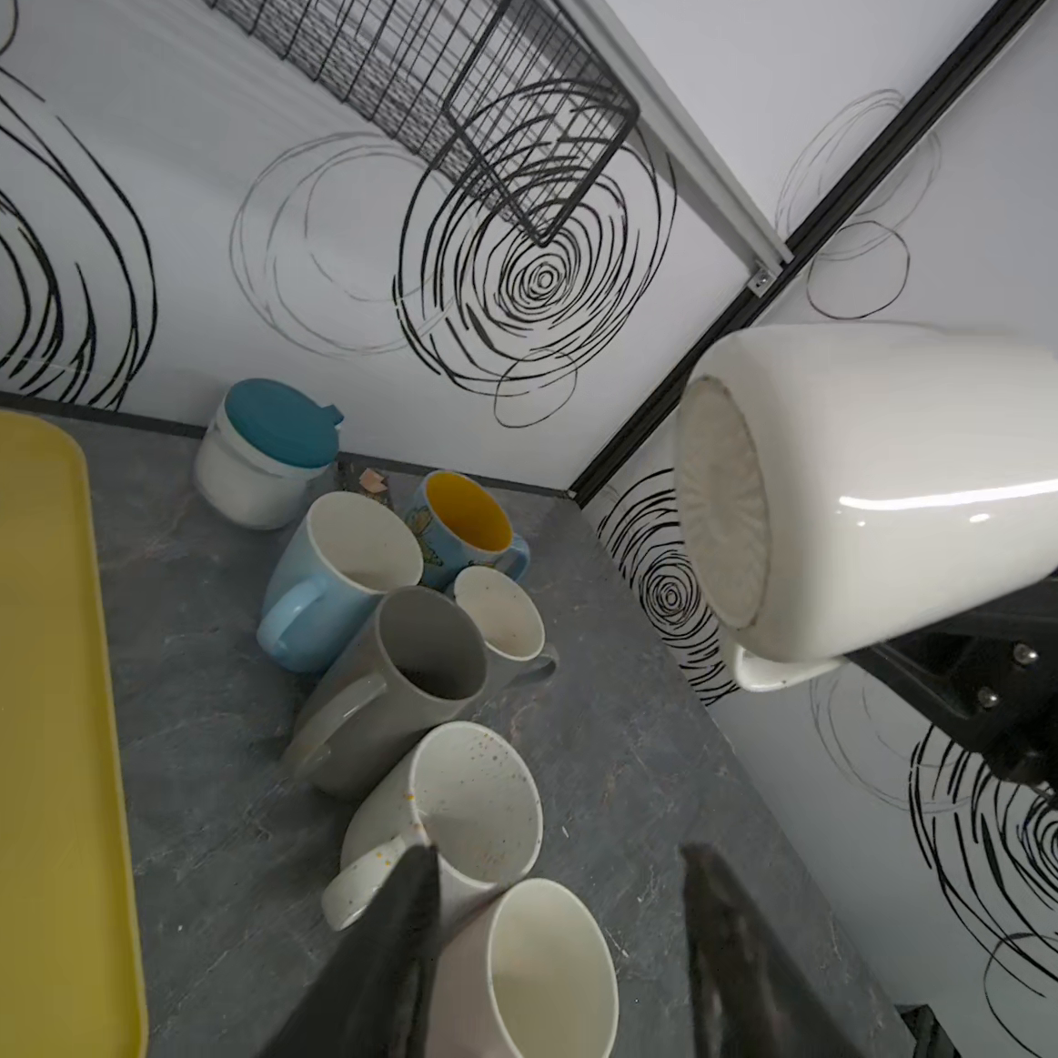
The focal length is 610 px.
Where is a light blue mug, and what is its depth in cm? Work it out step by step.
Location: (353, 555)
Edge pixels: (258, 642), (394, 514)
Size in pixels = √((394 - 258)² + (642 - 514)²) = 187 px
Actual size ≈ 12.1 cm
Depth = focal length × actual size / size in pixels = 610 × 12.1 / 187 = 39.5 cm
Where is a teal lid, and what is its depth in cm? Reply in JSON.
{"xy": [280, 418], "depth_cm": 46.2}
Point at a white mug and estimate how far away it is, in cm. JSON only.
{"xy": [456, 798], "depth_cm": 38.2}
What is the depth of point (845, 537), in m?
0.147
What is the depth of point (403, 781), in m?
0.325
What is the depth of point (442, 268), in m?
0.572
